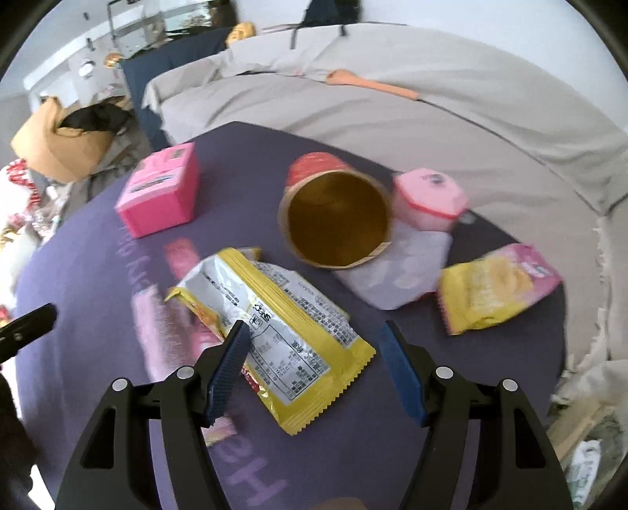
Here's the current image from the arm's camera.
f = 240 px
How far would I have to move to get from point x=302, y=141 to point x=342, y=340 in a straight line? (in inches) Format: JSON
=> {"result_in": 12}
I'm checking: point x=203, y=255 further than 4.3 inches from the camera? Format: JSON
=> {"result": true}
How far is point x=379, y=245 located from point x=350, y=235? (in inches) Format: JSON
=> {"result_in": 1}
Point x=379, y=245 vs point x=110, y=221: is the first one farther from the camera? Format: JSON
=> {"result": false}
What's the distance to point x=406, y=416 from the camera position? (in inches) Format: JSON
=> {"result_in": 4}
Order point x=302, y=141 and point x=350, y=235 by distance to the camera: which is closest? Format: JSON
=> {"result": "point x=350, y=235"}
